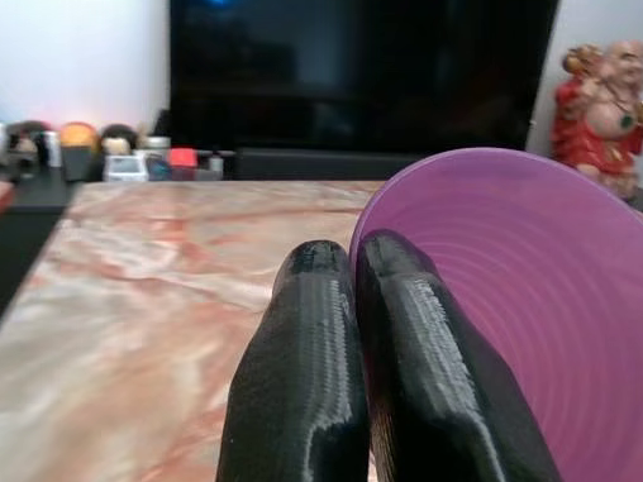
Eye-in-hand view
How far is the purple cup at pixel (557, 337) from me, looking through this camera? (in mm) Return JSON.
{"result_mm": 130}
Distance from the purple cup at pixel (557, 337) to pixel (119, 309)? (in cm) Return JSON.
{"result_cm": 39.5}
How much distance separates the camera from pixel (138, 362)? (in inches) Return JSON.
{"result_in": 15.0}
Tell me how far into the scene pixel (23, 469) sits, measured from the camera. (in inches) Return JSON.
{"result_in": 11.2}
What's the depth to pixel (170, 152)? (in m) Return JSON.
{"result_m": 1.254}
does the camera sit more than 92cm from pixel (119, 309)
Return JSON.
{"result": false}
